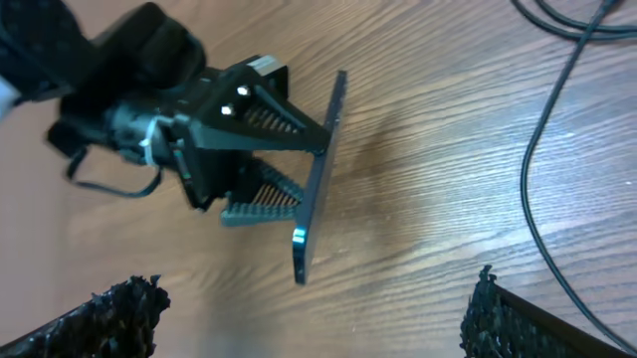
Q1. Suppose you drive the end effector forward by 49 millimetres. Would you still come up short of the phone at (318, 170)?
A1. yes

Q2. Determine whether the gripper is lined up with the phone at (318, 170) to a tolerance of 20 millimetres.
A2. yes

